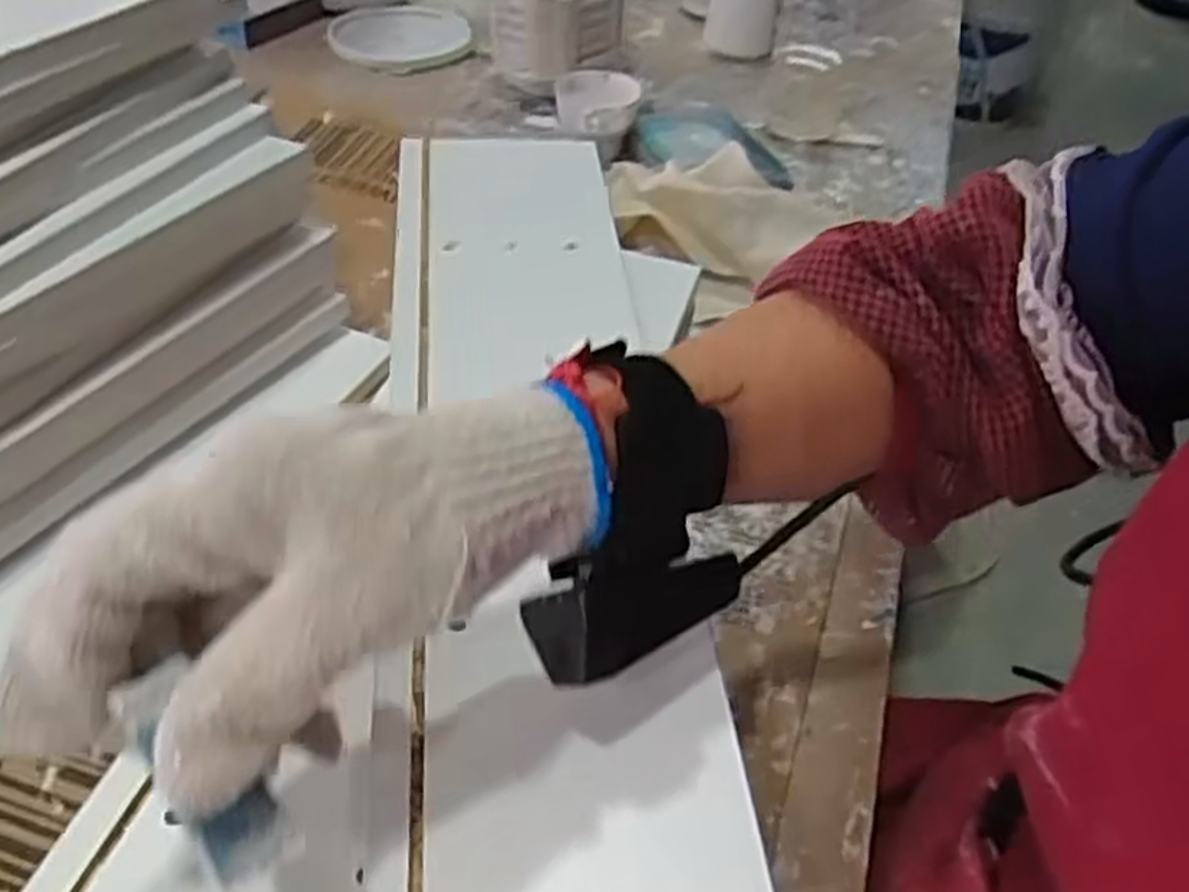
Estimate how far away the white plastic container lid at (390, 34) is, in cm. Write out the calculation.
Endpoints: (329, 47), (472, 30)
True span ≈ 12.9 cm
Apparent span = √((472 − 329)² + (47 − 30)²) = 144 px
Focal length ≈ 1020 px
Depth = focal length × true span / apparent span = 1020 × 12.9 / 144 = 91.4 cm
